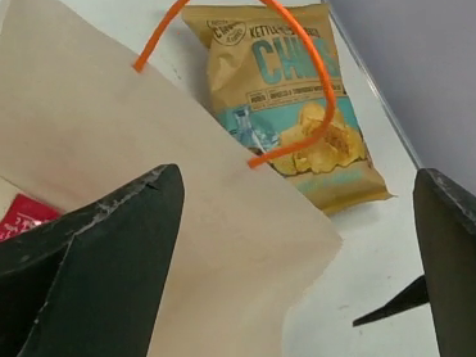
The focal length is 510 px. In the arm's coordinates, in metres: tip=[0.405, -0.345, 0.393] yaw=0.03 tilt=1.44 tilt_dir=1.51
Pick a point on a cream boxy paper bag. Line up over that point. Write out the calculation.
Cream boxy paper bag: at (59, 123)
Spot straight below the gripper: (44, 322)
Error right in the image ≈ -0.050 m (measured in the arm's xy plane; from this camera angle, the point appears right of the landing spot)
Error up in the image ≈ 0.079 m
Image right, in the arm's axes = (cos(yaw), sin(yaw)) = (cos(0.03), sin(0.03)) = (1.000, 0.030)
Image up, in the arm's axes = (-sin(yaw), cos(yaw)) = (-0.030, 1.000)
Move = error right * image right + error up * image up = -0.050 * (1.000, 0.030) + 0.079 * (-0.030, 1.000) = (-0.052, 0.077) m
New position = tip + move = (0.405, -0.345) + (-0.052, 0.077) = (0.353, -0.268) m
Length of the move = sqrt((-0.052)^2 + 0.077^2) = 0.093 m
Lined up already (within 0.02 m)? 0.093 >= 0.02, so no
